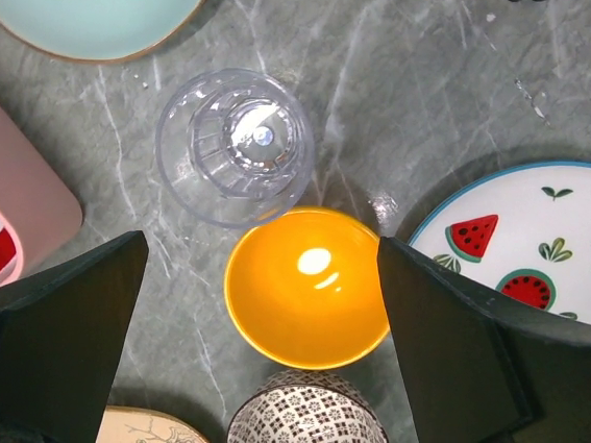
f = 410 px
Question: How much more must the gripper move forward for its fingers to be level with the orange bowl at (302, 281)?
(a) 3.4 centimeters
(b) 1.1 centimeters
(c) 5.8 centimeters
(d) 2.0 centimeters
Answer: (c) 5.8 centimeters

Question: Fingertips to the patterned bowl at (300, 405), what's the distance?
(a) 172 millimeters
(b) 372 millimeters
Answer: (a) 172 millimeters

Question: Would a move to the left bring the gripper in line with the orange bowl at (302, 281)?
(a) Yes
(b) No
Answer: (b) No

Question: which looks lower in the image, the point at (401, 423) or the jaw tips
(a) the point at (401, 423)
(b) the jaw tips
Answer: (a) the point at (401, 423)

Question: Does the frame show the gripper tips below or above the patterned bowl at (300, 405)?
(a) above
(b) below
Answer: (a) above

